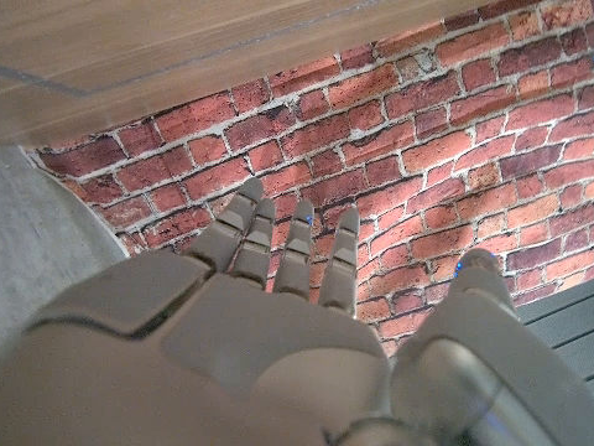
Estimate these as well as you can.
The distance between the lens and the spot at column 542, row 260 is 81.1 cm.
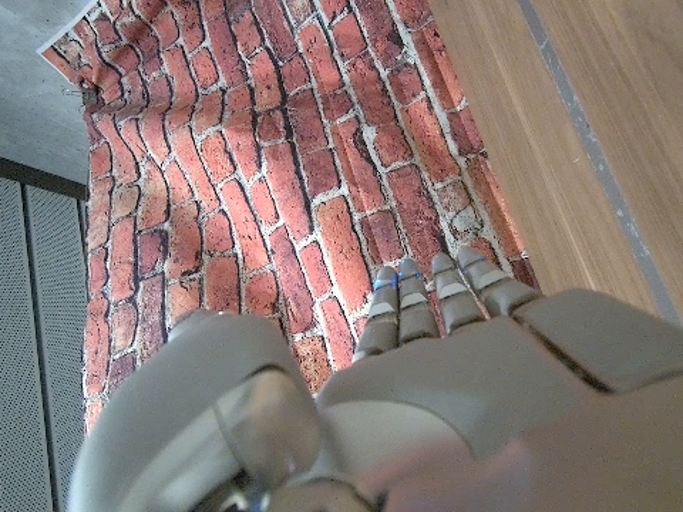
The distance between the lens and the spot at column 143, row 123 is 77.2 cm.
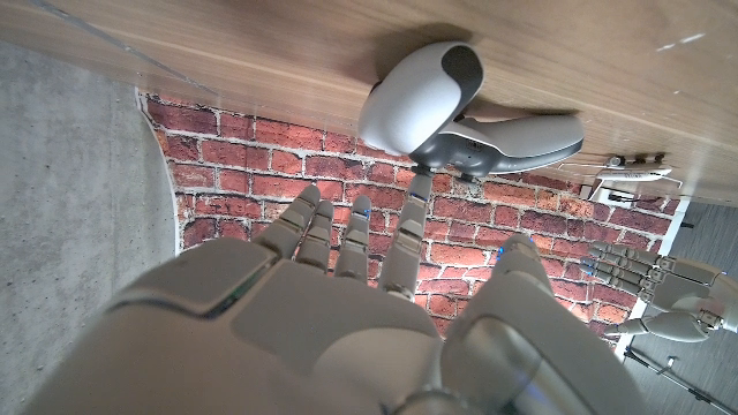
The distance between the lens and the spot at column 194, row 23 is 15.1 cm.
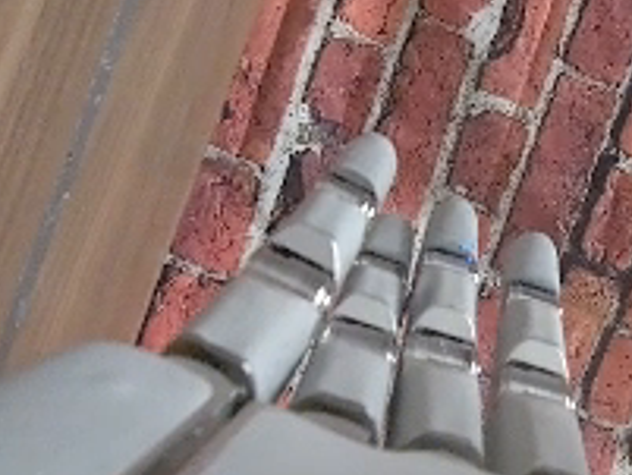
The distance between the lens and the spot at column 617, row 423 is 66.5 cm.
